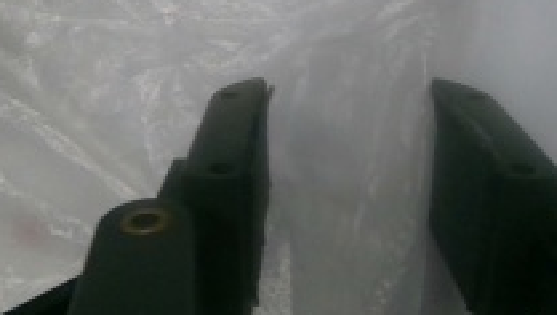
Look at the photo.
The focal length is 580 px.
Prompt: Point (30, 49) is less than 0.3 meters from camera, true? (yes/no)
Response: Yes

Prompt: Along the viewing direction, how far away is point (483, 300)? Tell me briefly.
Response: Looking through the camera, point (483, 300) is about 0.084 meters away.

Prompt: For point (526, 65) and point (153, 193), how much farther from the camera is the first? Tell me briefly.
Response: Behind point (153, 193), at a greater camera distance, sits point (526, 65), by 0.022 meters.

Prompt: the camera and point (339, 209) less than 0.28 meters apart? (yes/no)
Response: Yes

